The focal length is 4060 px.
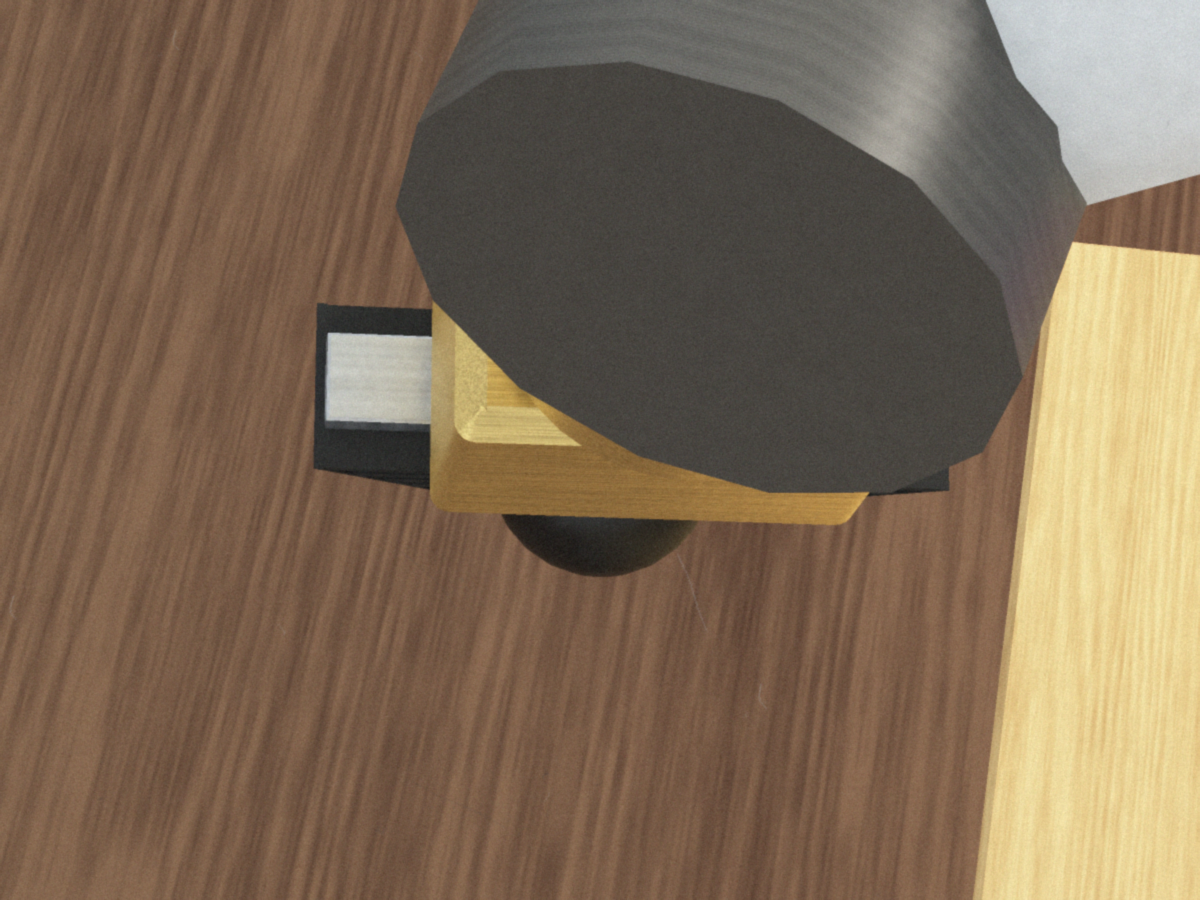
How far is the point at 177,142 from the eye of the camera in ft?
6.381

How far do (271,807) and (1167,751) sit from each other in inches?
34.90

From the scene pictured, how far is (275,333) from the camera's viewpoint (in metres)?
1.877

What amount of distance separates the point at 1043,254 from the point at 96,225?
1.466 metres

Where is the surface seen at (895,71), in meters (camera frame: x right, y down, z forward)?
(0.034, -0.043, 0.464)

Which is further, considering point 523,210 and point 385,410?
point 385,410

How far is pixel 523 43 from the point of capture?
471mm

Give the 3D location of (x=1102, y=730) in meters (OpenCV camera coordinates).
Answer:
(0.111, 0.062, 0.892)

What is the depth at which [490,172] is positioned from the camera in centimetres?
48.5

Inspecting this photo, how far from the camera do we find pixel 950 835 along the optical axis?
5.618ft

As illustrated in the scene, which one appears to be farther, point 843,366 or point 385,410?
point 385,410

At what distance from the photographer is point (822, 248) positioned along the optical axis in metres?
0.475

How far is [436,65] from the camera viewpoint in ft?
6.457

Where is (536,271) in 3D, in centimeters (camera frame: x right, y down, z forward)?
(-0.8, -2.2, 49.8)

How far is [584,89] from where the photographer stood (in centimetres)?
46.6

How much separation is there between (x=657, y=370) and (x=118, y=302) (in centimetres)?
140.4

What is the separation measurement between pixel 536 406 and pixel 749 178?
0.147 m

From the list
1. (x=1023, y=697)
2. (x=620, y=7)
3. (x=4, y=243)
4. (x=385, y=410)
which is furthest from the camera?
(x=4, y=243)

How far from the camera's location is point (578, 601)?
5.861ft

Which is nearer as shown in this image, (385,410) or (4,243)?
(385,410)

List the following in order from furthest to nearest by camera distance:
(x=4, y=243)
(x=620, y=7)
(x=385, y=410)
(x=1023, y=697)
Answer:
1. (x=4, y=243)
2. (x=1023, y=697)
3. (x=385, y=410)
4. (x=620, y=7)

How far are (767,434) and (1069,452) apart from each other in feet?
1.429

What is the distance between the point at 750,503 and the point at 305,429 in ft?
3.960
